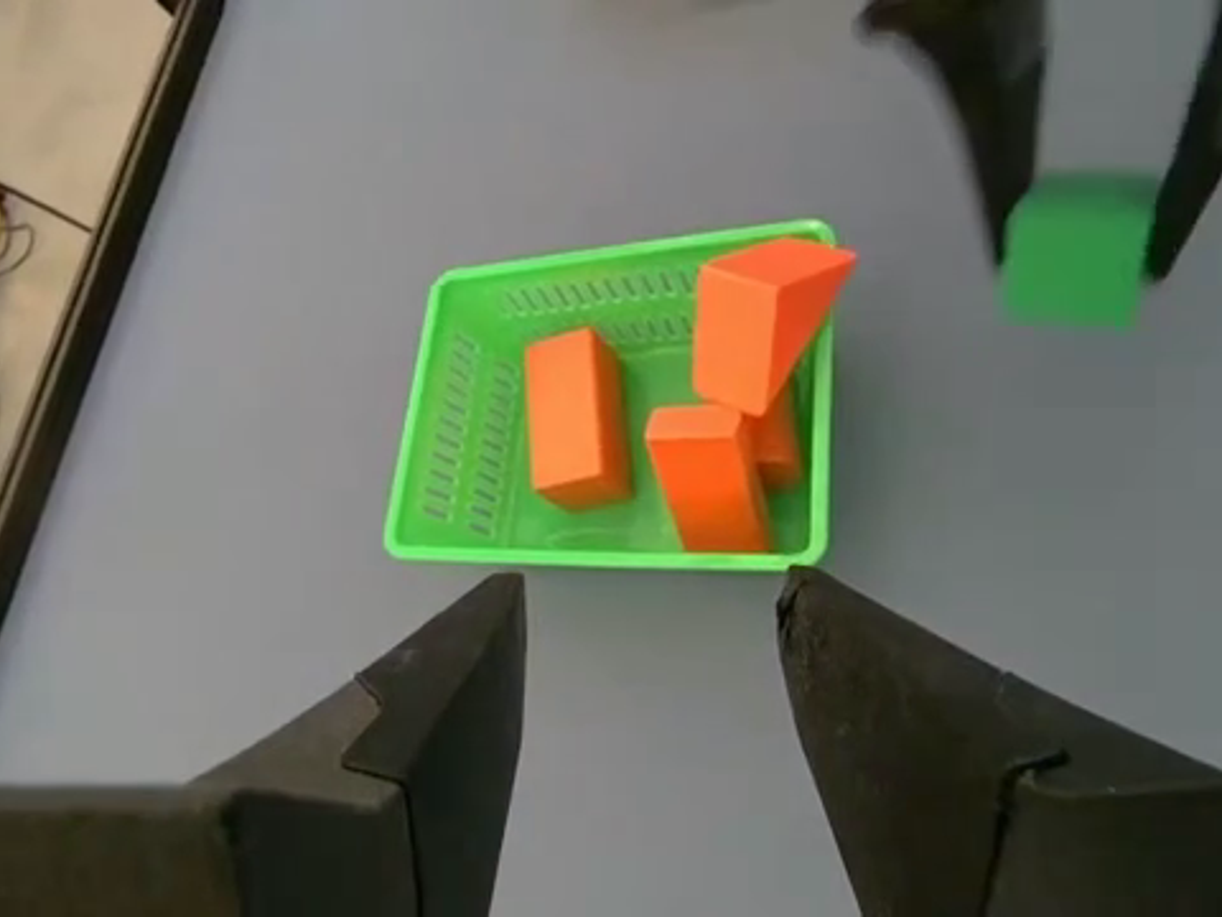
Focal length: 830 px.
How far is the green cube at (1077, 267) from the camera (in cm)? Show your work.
Real size ≈ 3.9 cm
Opposite edges: (1074, 325), (1084, 172)
Apparent size = √((1084 − 1074)² + (325 − 172)²) = 153 px
Distance = focal length × real size ÷ apparent size = 830 × 3.9 ÷ 153 = 21.2 cm
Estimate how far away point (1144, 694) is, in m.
0.237
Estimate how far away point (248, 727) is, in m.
0.365
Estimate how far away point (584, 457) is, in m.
0.300
